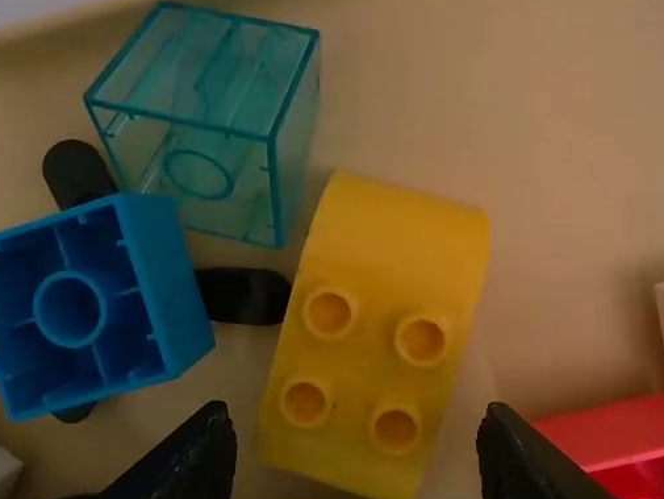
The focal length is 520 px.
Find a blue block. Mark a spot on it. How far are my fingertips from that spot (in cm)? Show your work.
Where the fingertips would meet: at (354, 431), depth ≈ 9.5 cm
Blue block: at (96, 306), depth ≈ 9.2 cm
Forward = object depth − fingertip depth = 9.2 − 9.5 = -0.3 cm
Right of the fingertips ≈ -4.7 cm
Down from the fingertips ≈ -2.3 cm
Straight-line distance = √(forward² + right² + down²) = √((-0.3)² + (-4.7)² + (-2.3)²) = 5.2 cm
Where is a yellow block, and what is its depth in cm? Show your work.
Pixel: (360, 360)
Edges: (333, 487), (415, 191)
Apparent size = √((415 − 333)² + (487 − 191)²) = 307 px
Physical size ≈ 5.7 cm
Distance = focal length × physical size ÷ apparent size = 520 × 5.7 ÷ 307 = 9.7 cm
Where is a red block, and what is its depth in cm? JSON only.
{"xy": [637, 452], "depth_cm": 8.9}
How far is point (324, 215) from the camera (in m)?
0.09
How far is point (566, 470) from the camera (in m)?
0.07
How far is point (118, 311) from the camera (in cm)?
8.9
